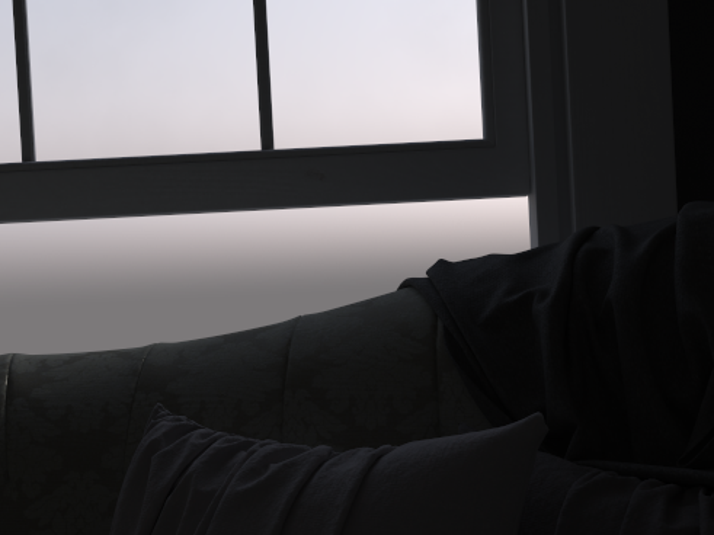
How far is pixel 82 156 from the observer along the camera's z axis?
2.33 metres

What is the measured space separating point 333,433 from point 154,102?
3.00 feet

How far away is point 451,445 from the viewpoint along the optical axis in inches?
53.1

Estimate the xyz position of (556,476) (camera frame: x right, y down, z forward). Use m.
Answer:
(0.22, 0.23, 1.43)

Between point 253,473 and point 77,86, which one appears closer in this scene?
point 253,473

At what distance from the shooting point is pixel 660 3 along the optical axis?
2.23 meters

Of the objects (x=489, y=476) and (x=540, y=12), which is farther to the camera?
(x=540, y=12)

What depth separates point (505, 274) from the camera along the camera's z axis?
1739 mm

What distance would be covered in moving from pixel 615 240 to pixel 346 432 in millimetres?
434

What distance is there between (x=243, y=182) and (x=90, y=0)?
43 cm

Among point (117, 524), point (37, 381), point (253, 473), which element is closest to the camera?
point (253, 473)

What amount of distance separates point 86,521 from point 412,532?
0.54 meters

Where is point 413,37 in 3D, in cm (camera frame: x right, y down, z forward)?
(10, -41, 234)

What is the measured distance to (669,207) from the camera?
222 centimetres

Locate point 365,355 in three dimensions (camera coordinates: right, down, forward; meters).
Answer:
(0.01, 0.12, 1.72)

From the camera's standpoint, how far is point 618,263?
1635mm

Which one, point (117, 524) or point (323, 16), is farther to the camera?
point (323, 16)

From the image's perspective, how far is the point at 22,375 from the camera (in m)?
1.79

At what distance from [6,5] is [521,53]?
924mm

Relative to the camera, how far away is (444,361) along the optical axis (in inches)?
66.0

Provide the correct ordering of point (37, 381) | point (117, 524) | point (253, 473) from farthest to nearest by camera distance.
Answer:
1. point (37, 381)
2. point (117, 524)
3. point (253, 473)

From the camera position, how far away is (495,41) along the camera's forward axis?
2312mm

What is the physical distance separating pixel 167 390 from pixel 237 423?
0.39 feet
